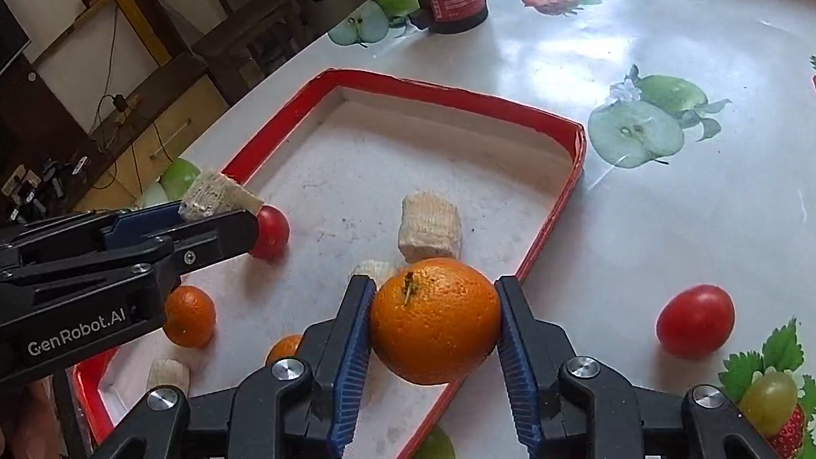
**Question:** is the small orange located at x=437, y=315 thinner than 2 cm across
(A) No
(B) Yes
**Answer:** (A)

**Question:** Compute the depth of the red tomato located at x=697, y=322 in camera coordinates.
(A) 13.7 cm
(B) 9.8 cm
**Answer:** (A)

